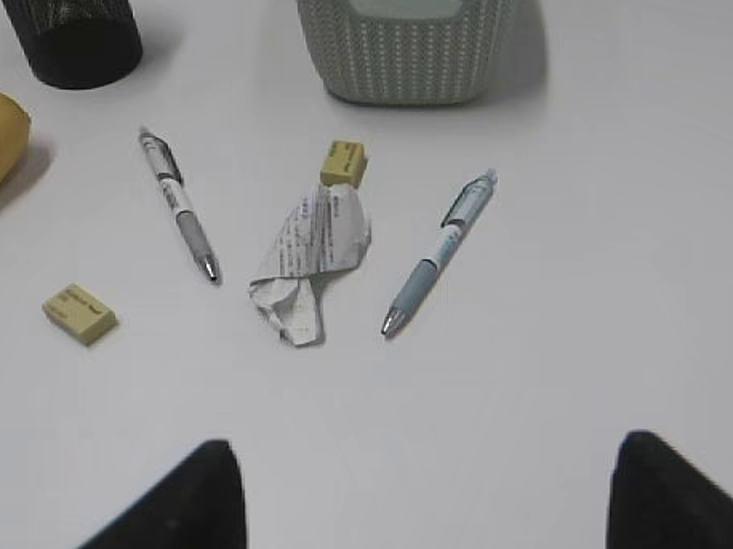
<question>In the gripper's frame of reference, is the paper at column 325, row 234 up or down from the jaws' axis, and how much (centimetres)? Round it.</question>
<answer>6 centimetres down</answer>
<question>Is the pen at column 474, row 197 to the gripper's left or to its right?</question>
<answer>right</answer>
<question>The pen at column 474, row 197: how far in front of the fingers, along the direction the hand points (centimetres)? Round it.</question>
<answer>37 centimetres</answer>
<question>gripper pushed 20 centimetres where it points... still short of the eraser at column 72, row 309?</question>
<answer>yes</answer>
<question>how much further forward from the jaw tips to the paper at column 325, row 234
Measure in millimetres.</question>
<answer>316 millimetres</answer>
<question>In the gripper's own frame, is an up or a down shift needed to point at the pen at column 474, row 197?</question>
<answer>down</answer>
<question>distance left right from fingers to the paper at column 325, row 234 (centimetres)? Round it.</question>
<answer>5 centimetres left</answer>
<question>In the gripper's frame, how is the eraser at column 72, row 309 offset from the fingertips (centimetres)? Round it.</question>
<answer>18 centimetres left, then 9 centimetres down, then 28 centimetres forward</answer>
